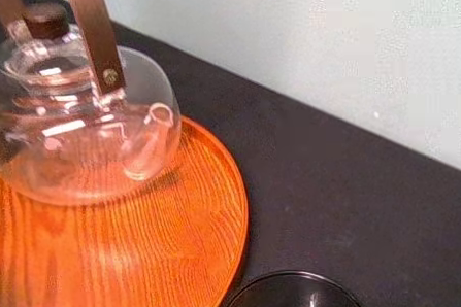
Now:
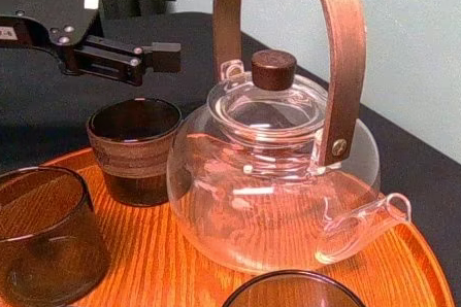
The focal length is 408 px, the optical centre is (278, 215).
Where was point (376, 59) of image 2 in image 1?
[184, 7]
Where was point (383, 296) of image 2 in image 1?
[197, 198]
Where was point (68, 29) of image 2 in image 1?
out of view
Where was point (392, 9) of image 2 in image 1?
out of view
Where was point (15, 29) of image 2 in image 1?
out of view
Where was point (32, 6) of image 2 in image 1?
out of view
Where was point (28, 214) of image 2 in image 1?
out of view
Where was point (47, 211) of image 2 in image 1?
out of view
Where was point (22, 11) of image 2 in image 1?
out of view
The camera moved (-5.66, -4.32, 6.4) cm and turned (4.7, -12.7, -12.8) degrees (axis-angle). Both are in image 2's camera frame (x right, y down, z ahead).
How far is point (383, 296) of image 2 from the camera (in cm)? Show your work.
Same point in image 1: (197, 198)
Lens distortion: small
With the camera's turn undone = (197, 198) rotated by (-4.7, 12.7, 12.8) degrees = (290, 224)
Parallax in x = 290 − 383 = -93 px
Pixels from centre = 290 − 278 = 12 px
Depth = (focal length × move right − pixels from centre × move ahead) ÷ parallax = (408 × (-5.66) − 12 × 6.4) ÷ (-93) = (-2309.28 − 76.8) ÷ (-93) = -2386.08 ÷ (-93) = 25.7 cm
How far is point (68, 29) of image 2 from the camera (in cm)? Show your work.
Same point in image 1: out of view, so can't triangulate
Depth ≈ 24.7 cm
